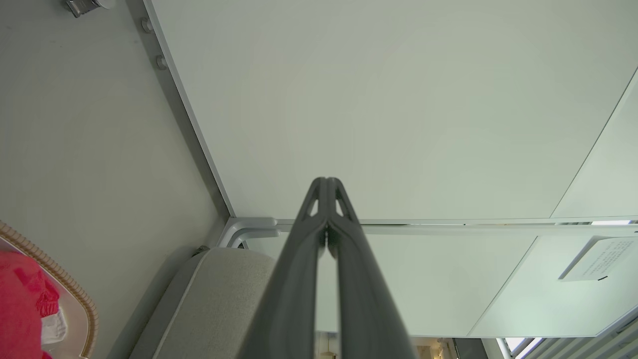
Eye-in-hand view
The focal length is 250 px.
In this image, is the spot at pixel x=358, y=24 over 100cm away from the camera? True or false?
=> false
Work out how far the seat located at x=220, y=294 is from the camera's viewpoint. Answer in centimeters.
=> 58cm, roughly.
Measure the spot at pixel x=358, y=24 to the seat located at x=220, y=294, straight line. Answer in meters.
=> Straight line: 0.70m.
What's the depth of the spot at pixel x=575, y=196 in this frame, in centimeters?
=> Its depth is about 74cm.
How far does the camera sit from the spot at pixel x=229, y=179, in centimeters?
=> Somewhere near 83cm.
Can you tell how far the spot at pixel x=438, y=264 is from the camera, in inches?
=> Depth: 39in.
